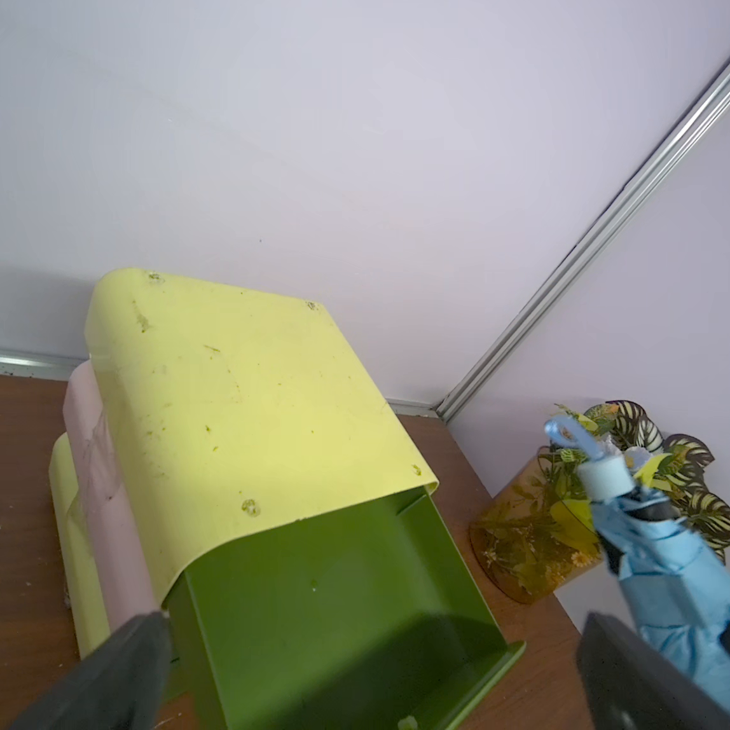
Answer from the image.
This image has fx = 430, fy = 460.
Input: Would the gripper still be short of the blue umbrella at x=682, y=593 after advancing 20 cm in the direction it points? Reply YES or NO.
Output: NO
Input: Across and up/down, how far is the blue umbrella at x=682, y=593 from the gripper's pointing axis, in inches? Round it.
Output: right by 8 in, down by 6 in
